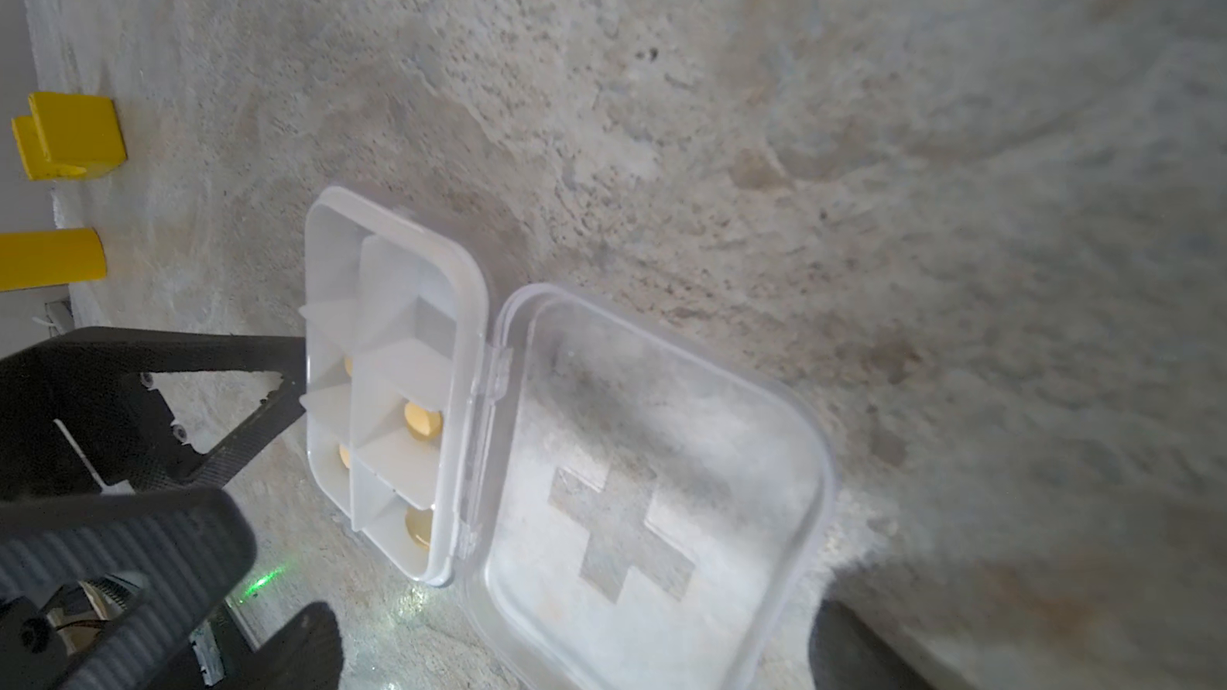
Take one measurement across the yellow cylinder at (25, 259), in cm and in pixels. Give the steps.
True size: about 3.1 cm
Edges: (24, 232), (28, 288)
Size in the image = sqrt((28 - 24)^2 + (288 - 232)^2) = 56 px
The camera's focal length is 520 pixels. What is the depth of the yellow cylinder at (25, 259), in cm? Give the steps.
Distance = focal length * true size / size in the image = 520 * 3.1 / 56 = 28.8 cm
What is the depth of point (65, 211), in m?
0.362
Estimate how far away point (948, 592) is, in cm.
8.5
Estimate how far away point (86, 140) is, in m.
0.256
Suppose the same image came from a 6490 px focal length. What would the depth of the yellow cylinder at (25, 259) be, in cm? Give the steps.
Distance = focal length * true size / size in the image = 6490 * 3.1 / 56 = 359.3 cm
